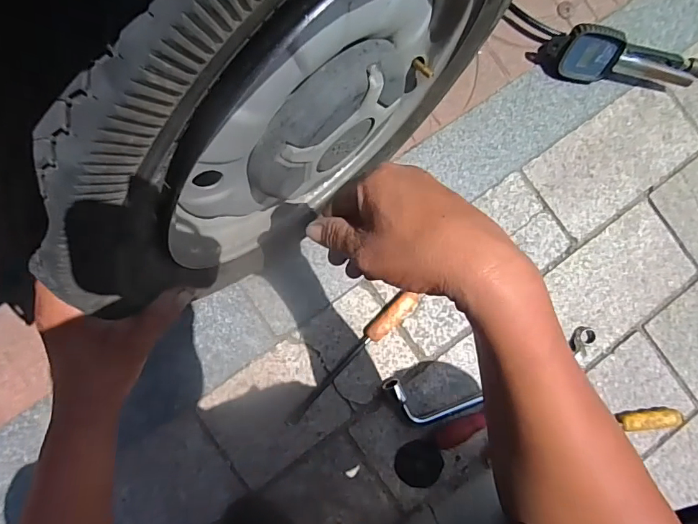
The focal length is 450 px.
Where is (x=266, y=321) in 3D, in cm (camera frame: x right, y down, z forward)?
(-12.0, 8.7, 64.3)

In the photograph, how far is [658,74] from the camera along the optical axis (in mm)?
729

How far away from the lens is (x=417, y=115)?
515 mm

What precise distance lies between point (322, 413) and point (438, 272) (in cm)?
43.8

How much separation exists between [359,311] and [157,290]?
366 mm

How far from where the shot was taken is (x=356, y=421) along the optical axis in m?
0.637

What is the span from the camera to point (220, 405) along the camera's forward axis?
622 mm

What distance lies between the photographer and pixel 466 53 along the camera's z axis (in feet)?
1.468

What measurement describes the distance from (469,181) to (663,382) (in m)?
0.433

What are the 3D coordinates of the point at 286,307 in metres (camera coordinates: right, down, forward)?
(-0.091, 0.067, 0.648)

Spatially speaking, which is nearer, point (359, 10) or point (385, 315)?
point (359, 10)

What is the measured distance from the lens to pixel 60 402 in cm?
34.1

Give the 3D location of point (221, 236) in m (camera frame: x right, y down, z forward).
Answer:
(-0.121, -0.024, 0.422)

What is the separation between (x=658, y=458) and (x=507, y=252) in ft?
2.101

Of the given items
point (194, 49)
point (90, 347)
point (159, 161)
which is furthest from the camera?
point (90, 347)

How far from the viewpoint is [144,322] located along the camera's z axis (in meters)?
0.340

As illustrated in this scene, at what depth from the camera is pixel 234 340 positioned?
636 mm

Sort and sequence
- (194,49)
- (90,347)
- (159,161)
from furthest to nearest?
(90,347) > (159,161) > (194,49)

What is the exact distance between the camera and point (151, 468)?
598mm

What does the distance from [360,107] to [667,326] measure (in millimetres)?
660

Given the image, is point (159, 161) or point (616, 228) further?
point (616, 228)

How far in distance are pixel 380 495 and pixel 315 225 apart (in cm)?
47.0
